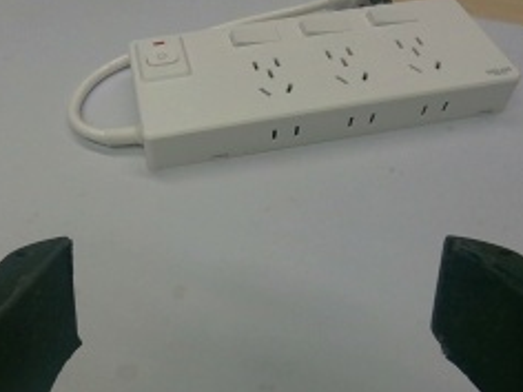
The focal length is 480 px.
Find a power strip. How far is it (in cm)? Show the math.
Location: (253, 87)
Edge pixels: (137, 106), (494, 48)
Apparent size = sqrt((494 - 137)**2 + (106 - 48)**2) = 362 px
Real size ~ 20.9 cm
Depth = focal length * real size / apparent size = 480 * 20.9 / 362 = 27.7 cm
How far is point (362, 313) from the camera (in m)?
0.215
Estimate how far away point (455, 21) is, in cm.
29.5
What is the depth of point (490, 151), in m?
0.268
